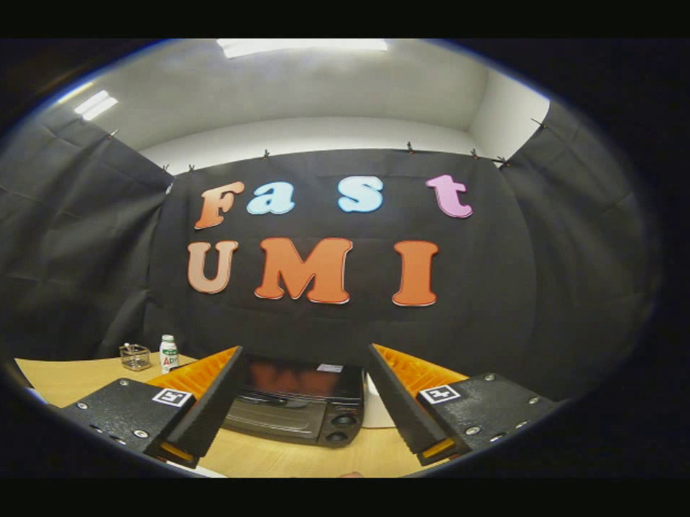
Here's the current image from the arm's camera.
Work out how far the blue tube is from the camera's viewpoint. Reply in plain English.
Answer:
This image doesn't seem to have a blue tube in it.
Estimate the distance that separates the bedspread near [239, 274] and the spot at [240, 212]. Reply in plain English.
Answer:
I'd need a view that shows the bedspread, and this one doesn't.
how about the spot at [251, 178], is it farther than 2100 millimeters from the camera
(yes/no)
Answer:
no
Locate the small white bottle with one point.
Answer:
[168, 354]
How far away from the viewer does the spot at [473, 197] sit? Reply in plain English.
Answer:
About 930 millimeters from the camera.
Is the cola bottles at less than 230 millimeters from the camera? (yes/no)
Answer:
I don't see any cola bottles in this image.
